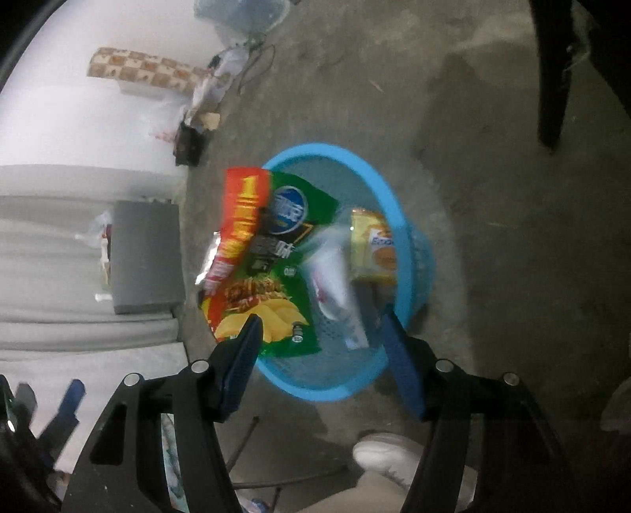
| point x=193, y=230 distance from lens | 1.038 meters |
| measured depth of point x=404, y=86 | 0.366 meters |
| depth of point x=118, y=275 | 0.892 meters |
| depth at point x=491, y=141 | 0.276 meters |
